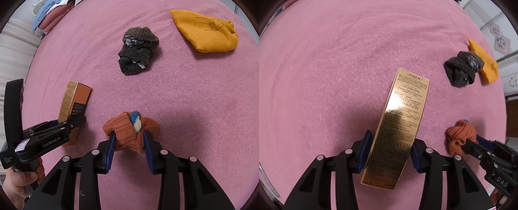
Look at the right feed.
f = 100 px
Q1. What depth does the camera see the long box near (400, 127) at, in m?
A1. 0.089

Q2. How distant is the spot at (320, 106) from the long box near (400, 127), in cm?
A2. 10.0

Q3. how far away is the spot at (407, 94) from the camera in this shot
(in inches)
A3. 3.7

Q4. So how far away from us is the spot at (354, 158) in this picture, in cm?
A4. 7.1

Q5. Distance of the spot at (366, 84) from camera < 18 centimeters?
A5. yes

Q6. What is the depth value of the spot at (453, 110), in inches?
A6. 5.1

